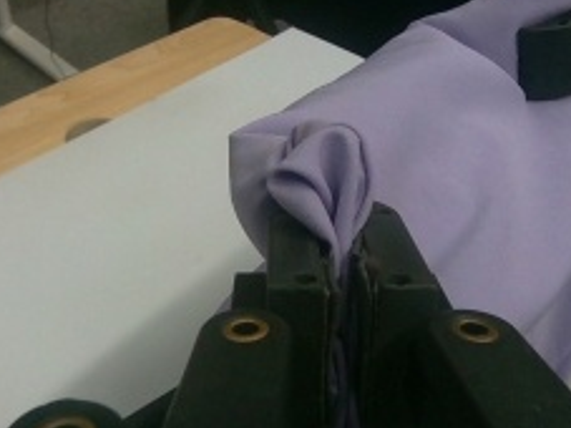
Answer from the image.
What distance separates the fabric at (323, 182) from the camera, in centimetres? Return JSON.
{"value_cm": 10}
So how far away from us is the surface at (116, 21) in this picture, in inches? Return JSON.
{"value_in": 72}
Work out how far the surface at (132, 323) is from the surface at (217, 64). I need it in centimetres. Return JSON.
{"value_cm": 33}
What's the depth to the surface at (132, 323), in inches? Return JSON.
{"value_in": 12}
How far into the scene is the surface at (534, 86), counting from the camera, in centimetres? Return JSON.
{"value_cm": 17}
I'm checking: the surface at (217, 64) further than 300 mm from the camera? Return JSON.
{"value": true}
